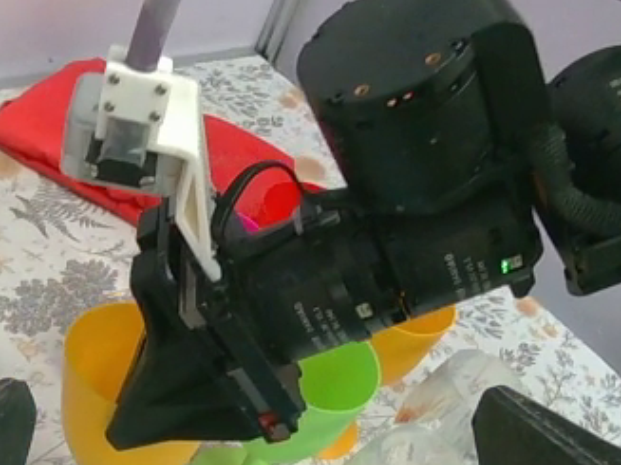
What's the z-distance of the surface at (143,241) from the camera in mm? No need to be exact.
293 mm.
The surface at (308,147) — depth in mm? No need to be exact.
950 mm.
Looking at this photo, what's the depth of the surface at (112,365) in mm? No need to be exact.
391 mm.
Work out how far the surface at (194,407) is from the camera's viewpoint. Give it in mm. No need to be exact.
321 mm.
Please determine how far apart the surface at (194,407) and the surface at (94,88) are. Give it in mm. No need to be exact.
151 mm.
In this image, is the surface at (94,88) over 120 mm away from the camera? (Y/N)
Y.
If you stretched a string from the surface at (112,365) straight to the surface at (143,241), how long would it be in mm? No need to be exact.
127 mm.
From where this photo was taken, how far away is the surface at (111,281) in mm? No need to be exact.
647 mm.
